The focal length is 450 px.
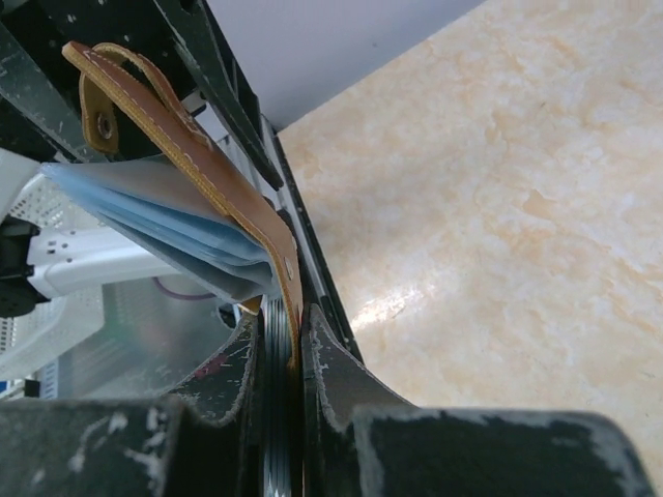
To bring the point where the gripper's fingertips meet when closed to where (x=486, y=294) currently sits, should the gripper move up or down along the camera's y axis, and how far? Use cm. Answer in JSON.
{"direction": "down", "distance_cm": 2.7}

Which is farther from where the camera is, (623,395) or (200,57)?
(623,395)

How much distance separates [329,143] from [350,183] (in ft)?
0.28

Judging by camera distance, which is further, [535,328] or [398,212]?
[398,212]

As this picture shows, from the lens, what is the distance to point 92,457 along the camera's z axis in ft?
0.10

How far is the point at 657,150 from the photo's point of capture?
470 mm

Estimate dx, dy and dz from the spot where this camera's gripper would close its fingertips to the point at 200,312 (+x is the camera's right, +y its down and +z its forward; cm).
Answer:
(-17.1, 6.8, 47.2)

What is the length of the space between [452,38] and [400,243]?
1.058 feet

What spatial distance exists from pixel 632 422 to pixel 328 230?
0.37 metres

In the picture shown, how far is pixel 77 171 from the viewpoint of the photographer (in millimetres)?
109

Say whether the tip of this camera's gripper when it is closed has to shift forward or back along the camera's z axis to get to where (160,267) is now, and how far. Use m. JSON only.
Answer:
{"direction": "forward", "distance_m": 0.324}

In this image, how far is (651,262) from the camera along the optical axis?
0.43 m

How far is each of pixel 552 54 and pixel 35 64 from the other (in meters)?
0.58

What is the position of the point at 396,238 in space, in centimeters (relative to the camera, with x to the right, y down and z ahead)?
(7.7, -1.2, 55.0)

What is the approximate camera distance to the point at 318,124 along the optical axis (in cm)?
68.6

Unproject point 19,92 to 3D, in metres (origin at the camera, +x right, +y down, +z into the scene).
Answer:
(-0.121, -0.060, 0.164)

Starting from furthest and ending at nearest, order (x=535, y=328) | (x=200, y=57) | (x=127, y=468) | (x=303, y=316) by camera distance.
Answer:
(x=535, y=328) > (x=200, y=57) > (x=303, y=316) > (x=127, y=468)

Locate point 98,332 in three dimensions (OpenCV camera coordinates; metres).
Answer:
(-0.372, 0.135, 0.688)

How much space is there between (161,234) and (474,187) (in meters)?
0.48

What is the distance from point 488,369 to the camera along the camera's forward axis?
0.45 m

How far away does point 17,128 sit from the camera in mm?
287

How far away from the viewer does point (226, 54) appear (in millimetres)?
218

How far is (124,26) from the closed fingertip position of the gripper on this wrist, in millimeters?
140

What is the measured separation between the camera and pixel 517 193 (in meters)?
0.51

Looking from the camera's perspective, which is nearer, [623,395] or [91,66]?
[91,66]

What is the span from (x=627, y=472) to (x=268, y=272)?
0.10m

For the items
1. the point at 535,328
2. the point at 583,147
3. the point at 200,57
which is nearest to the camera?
the point at 200,57
